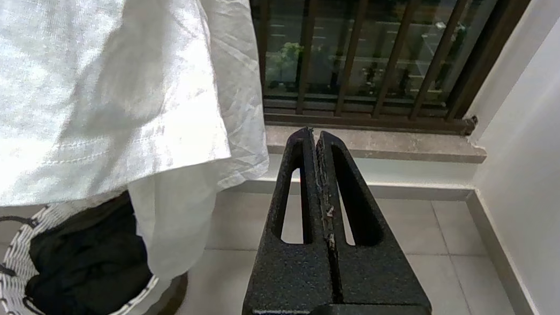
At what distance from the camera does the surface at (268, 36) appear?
Looks like 0.994 m.

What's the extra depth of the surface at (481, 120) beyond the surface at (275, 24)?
It's 0.162 m farther away.

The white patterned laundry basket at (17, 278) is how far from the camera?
Around 0.771 m.

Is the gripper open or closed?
Closed

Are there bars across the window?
Yes, dark bars run across the window.

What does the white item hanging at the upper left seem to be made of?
Fabric

